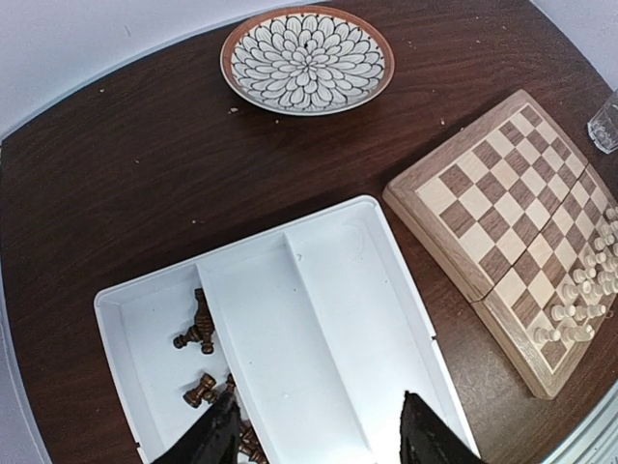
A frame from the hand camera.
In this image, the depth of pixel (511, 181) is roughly 32 centimeters.
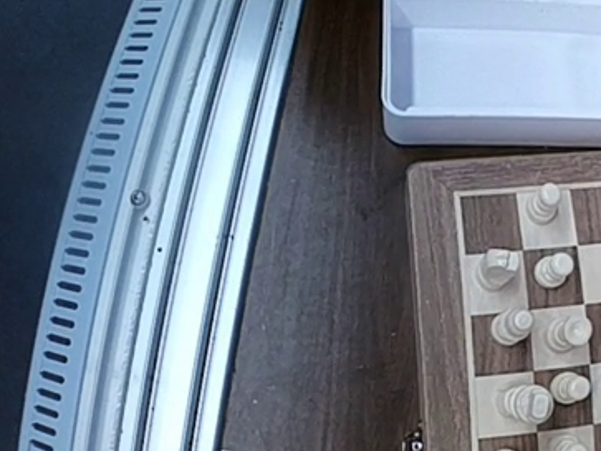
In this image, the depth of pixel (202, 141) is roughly 34 centimeters.
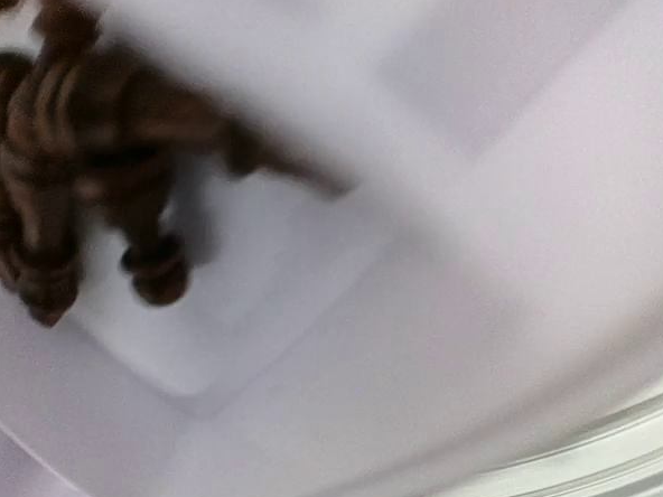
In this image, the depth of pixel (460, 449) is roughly 8 centimeters.
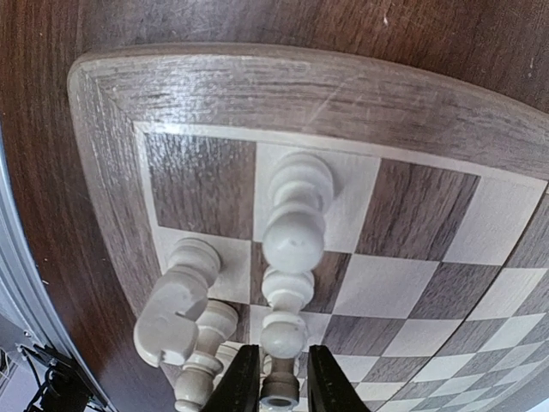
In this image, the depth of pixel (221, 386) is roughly 7 centimeters.
